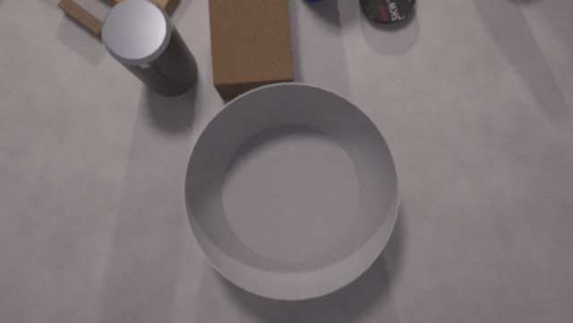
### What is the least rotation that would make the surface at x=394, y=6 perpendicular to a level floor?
90°

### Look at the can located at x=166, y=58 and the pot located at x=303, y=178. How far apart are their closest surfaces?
7.0 cm

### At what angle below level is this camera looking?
84°

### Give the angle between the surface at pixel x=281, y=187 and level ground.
0°

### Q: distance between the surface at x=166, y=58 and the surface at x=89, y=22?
16.6 cm

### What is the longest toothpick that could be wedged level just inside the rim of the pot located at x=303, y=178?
20.5 cm

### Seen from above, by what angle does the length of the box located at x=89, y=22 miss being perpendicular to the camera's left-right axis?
53°

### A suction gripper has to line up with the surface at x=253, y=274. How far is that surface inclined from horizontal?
77°

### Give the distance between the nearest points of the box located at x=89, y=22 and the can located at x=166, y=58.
6.0 cm

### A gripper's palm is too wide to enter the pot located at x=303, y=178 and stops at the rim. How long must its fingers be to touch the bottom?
9.0 cm

